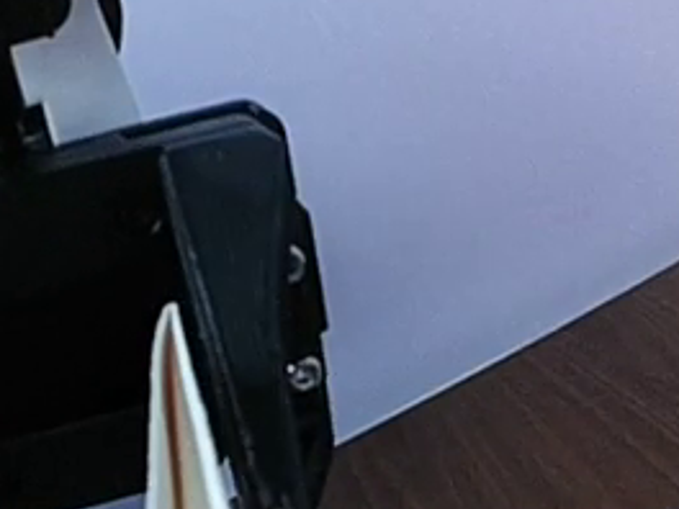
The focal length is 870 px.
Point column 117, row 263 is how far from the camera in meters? 0.153 meters
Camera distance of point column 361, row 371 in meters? 0.739 meters
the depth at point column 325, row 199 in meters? 0.685 meters
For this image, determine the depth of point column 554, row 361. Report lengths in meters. 0.675 meters
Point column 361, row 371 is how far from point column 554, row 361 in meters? 0.166 meters
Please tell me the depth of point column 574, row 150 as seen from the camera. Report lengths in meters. 0.739 meters
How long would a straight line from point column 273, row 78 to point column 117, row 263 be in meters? 0.509 meters
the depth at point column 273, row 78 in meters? 0.644 meters
